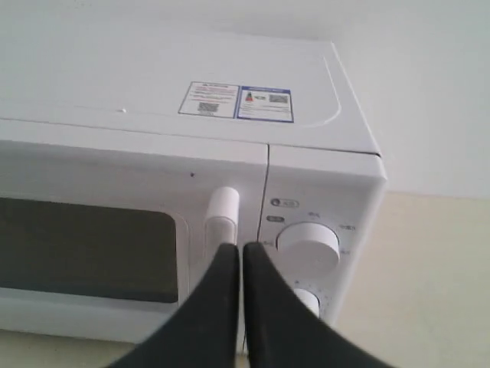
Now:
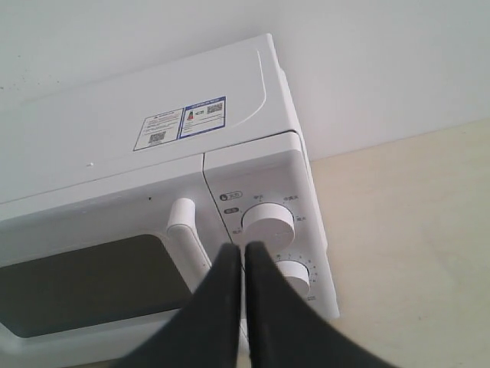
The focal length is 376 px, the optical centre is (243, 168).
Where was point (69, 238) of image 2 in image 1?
[71, 188]
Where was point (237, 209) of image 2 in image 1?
[282, 220]
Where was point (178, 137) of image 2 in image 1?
[235, 116]
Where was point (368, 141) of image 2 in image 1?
hidden
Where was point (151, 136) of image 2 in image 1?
[201, 103]
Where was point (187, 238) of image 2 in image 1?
[228, 236]
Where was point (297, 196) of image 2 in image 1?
[355, 228]
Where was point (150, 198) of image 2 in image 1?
[192, 175]
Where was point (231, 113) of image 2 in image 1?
[299, 111]
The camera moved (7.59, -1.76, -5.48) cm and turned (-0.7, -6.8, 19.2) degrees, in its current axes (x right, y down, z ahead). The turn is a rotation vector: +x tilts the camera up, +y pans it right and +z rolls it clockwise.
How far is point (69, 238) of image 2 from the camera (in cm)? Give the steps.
Same point in image 1: (71, 188)
Lens distortion: small
Corrected for the turn = (71, 188) rotated by (0.7, 6.8, -19.2) degrees = (136, 228)
Disparity in x = 136 − 69 = 67 px
Pixels from centre = 136 − 243 = -107 px
Depth = (focal length × move right − pixels from centre × move ahead) ÷ disparity = (376 × 7.59 − (-107) × (-5.48)) ÷ 67 = (2853.84 − 586.36) ÷ 67 = 2267.48 ÷ 67 = 33.8 cm
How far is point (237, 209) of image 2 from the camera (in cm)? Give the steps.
Same point in image 1: (282, 220)
Lens distortion: small
Corrected for the turn = (282, 220) rotated by (0.7, 6.8, -19.2) degrees = (342, 193)
Disparity in x = 342 − 237 = 105 px
Pixels from centre = 342 − 243 = 99 px
Depth = (focal length × move right − pixels from centre × move ahead) ÷ disparity = (376 × 7.59 − 99 × (-5.48)) ÷ 105 = (2853.84 − (-542.52)) ÷ 105 = 3396.36 ÷ 105 = 32.3 cm
